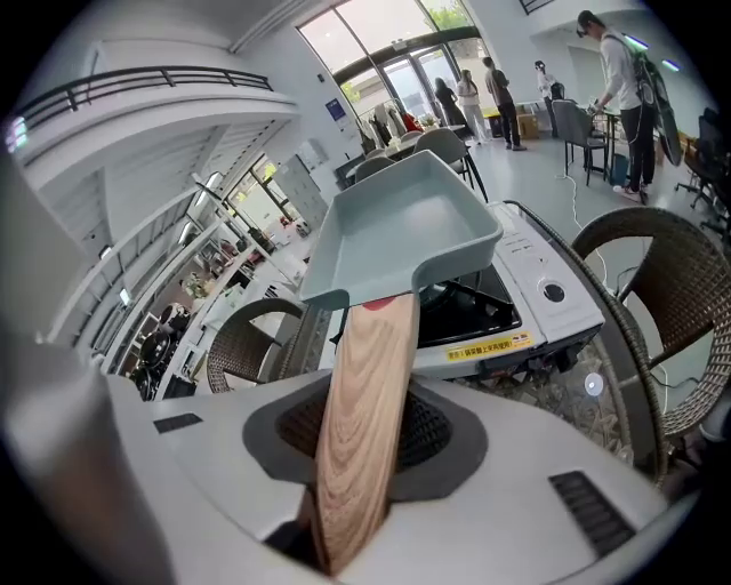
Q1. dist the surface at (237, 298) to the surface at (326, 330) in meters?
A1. 2.29m

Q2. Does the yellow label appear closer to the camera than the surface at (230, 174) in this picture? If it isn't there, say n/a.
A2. yes

